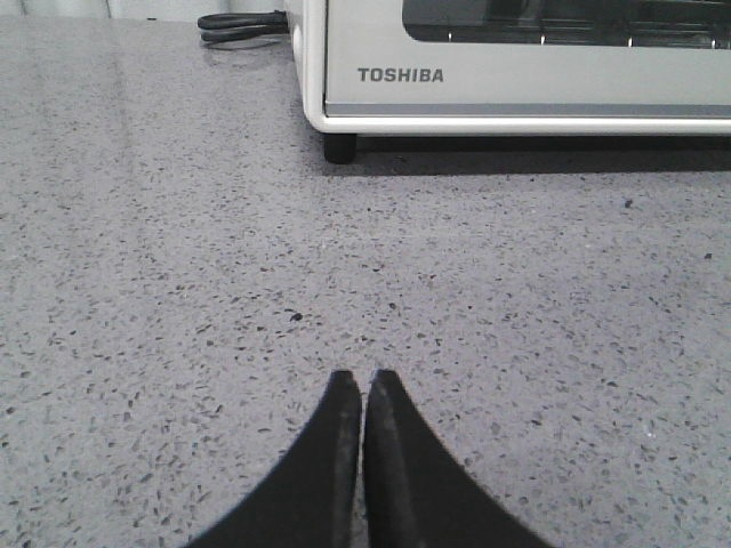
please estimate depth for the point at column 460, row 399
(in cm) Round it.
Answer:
Approximately 17 cm.
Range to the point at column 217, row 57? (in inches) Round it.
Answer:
Approximately 17 in.
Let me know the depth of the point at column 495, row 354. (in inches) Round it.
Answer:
Approximately 7 in.
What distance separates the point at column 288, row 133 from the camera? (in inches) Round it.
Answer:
Approximately 13 in.
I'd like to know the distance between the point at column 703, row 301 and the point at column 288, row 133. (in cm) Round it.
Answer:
Approximately 22 cm.
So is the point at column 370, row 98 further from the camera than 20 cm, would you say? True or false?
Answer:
True.
